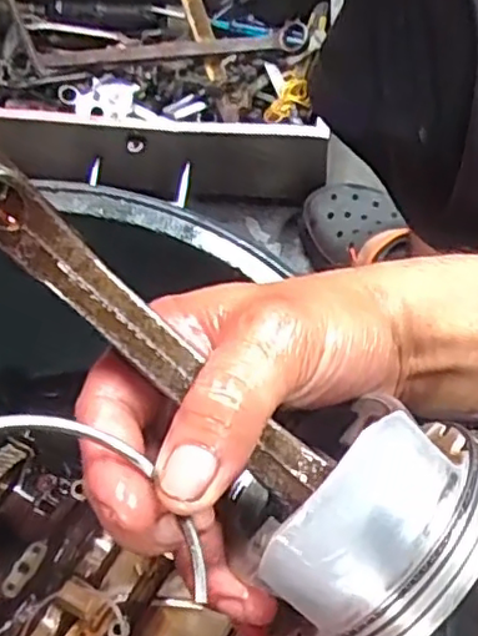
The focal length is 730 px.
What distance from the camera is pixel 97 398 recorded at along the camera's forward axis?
0.221m

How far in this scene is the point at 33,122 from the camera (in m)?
0.780

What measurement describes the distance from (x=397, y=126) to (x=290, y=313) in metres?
0.237

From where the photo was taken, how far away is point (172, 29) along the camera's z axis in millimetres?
903

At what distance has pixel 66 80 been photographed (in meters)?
0.884

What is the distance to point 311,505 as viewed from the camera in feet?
0.574

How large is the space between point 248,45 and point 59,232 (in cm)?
68.5

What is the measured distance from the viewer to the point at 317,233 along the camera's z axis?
77.5 centimetres

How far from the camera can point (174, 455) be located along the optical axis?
0.197m

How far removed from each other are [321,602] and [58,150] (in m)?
0.700

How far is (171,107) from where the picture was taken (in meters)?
0.861

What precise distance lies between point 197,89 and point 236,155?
118mm

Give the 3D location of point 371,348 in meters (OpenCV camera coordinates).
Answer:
(0.043, 0.010, 0.232)

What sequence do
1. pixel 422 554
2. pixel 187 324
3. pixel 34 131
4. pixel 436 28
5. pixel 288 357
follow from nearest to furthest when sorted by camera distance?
pixel 422 554 < pixel 288 357 < pixel 187 324 < pixel 436 28 < pixel 34 131

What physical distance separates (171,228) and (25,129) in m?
0.324

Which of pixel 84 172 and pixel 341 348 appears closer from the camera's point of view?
pixel 341 348

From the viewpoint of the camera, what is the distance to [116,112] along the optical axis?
0.815 m

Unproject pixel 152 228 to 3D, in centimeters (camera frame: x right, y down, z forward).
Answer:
(-6.1, -6.3, 53.8)

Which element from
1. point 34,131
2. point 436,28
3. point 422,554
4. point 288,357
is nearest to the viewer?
point 422,554

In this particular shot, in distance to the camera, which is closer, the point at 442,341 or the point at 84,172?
the point at 442,341

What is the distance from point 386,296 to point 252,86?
634mm

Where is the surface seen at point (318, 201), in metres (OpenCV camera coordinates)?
(0.086, -0.123, 0.787)

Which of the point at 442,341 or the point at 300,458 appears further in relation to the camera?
the point at 442,341
